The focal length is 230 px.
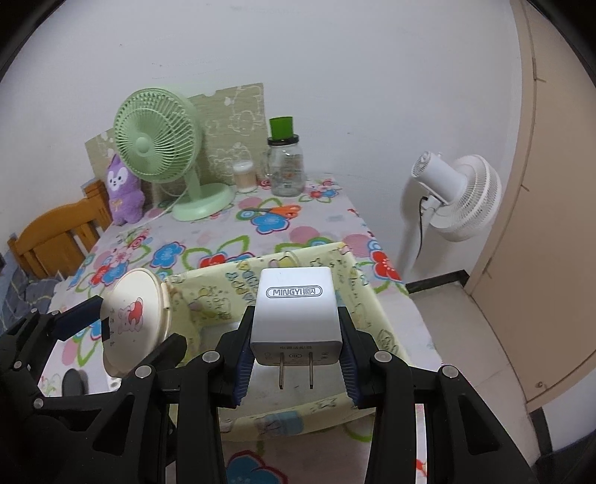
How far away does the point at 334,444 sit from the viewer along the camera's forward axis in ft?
0.523

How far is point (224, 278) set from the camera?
0.227 metres

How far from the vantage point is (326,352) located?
0.309ft

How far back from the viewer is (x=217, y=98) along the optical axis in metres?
0.469

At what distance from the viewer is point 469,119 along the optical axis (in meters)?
0.535

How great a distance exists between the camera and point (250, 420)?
0.364ft

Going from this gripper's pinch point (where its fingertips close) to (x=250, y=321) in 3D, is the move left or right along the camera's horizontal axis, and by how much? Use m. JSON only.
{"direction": "left", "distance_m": 0.022}

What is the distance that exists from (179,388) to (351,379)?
6.2 centimetres

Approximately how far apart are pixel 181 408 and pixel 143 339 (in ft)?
0.256

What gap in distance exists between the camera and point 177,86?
42.0cm

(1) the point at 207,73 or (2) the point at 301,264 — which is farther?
(1) the point at 207,73

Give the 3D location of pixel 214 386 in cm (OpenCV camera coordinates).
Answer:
(-2.8, 4.5, 6.6)

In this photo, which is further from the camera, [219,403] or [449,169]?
[449,169]

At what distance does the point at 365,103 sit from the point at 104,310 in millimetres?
699

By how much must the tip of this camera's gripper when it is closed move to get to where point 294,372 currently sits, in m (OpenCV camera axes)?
(-0.003, 0.087, 0.088)

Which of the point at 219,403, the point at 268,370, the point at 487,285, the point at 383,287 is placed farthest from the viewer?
the point at 487,285

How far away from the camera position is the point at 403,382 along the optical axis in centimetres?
6.1

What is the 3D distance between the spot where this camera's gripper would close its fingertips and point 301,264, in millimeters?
110

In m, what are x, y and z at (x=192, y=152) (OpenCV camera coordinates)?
(-0.201, -0.197, 0.378)

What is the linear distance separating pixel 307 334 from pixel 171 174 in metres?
0.457

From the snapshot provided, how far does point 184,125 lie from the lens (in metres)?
0.330

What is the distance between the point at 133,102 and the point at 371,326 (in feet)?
1.704

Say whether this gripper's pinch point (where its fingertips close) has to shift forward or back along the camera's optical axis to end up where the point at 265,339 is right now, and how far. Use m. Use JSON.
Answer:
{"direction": "back", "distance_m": 0.038}

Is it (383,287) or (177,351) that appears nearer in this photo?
(177,351)

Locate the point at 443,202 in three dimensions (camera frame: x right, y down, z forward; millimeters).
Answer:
(431, -153, 563)

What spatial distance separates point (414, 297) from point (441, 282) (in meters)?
0.210

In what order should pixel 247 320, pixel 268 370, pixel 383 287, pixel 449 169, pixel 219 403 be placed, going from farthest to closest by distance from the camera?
pixel 449 169
pixel 383 287
pixel 268 370
pixel 247 320
pixel 219 403
